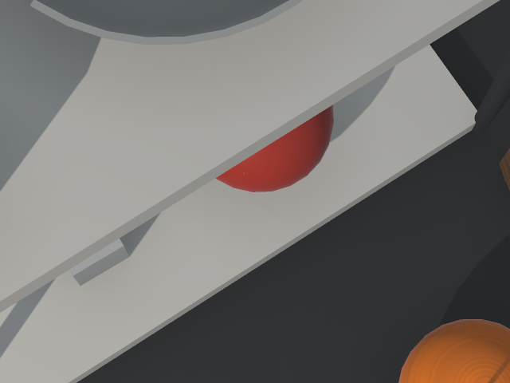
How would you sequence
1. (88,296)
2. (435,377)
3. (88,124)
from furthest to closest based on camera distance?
(88,296)
(435,377)
(88,124)

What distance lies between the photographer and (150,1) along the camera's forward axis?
503mm

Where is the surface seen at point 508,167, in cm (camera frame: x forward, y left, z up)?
(75.6, -14.8, 1.4)

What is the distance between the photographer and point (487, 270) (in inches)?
29.89

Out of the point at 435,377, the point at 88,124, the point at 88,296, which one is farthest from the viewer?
the point at 88,296

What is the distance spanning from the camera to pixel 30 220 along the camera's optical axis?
19.41 inches

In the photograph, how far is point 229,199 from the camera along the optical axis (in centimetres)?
75.3

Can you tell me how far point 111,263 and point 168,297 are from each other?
38mm

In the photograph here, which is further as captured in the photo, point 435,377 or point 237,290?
point 237,290

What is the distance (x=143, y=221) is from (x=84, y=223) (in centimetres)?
2.5

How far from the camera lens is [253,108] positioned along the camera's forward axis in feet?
1.651

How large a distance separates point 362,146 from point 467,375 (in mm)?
159

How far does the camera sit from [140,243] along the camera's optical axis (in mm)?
747

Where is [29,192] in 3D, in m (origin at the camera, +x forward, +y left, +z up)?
(0.496, 0.086, 0.000)

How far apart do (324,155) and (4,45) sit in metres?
0.288

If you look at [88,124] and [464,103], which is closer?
[88,124]

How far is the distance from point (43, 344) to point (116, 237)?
249 millimetres

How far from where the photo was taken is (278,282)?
2.487ft

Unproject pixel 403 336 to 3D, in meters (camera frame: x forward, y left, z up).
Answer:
(0.750, -0.086, -0.084)

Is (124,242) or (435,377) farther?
(124,242)

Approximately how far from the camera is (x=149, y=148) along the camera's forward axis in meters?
0.500

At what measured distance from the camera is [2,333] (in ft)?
2.413

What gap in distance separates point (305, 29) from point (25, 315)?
303mm
